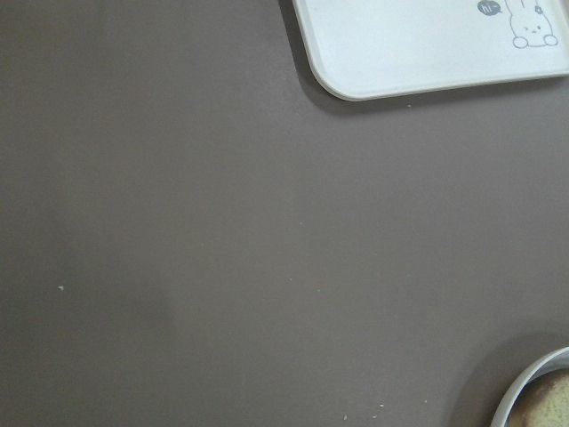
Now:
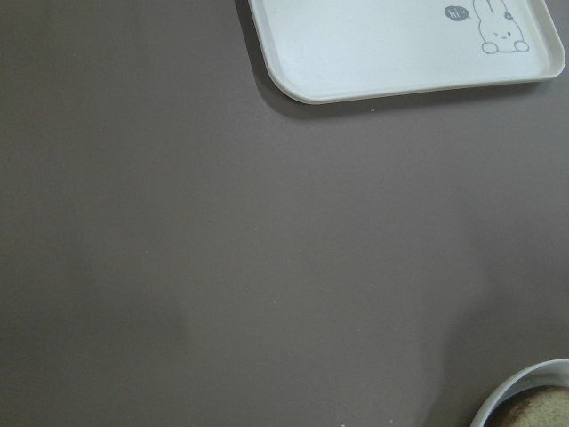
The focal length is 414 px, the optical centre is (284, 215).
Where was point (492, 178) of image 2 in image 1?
[522, 171]
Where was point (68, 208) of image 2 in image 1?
[132, 204]
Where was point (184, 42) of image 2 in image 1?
[231, 41]
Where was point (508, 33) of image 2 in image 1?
[538, 27]
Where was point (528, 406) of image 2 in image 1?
[552, 388]
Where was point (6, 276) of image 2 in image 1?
[79, 268]
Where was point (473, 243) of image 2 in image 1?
[503, 234]
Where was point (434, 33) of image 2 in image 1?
[467, 28]
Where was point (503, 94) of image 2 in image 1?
[533, 89]
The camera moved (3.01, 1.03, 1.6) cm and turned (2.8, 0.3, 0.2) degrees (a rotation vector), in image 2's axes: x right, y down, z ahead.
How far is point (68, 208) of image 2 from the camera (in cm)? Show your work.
Same point in image 1: (132, 204)
Lens distortion: small
Corrected for the turn = (132, 204) rotated by (-2.8, -0.3, -0.2) degrees = (130, 225)
Parallax in x = 130 − 68 = 62 px
Pixels from centre = 130 − 284 = -154 px
Depth = (focal length × move right − pixels from centre × move ahead) ÷ parallax = (414 × 3.01 − (-154) × 1.6) ÷ 62 = (1246.14 − (-246.4)) ÷ 62 = 1492.54 ÷ 62 = 24.1 cm
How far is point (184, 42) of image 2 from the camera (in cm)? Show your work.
Same point in image 1: (231, 41)
Lens distortion: small
Corrected for the turn = (231, 41) rotated by (-2.8, -0.3, -0.2) degrees = (229, 64)
Parallax in x = 229 − 184 = 45 px
Pixels from centre = 229 − 284 = -55 px
Depth = (focal length × move right − pixels from centre × move ahead) ÷ parallax = (414 × 3.01 − (-55) × 1.6) ÷ 45 = (1246.14 − (-88)) ÷ 45 = 1334.14 ÷ 45 = 29.6 cm
